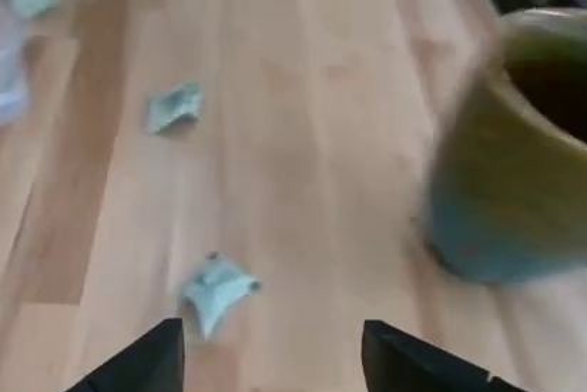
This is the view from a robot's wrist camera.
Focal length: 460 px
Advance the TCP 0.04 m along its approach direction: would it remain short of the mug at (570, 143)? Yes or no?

yes

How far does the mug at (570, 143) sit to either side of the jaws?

right 10.7 cm

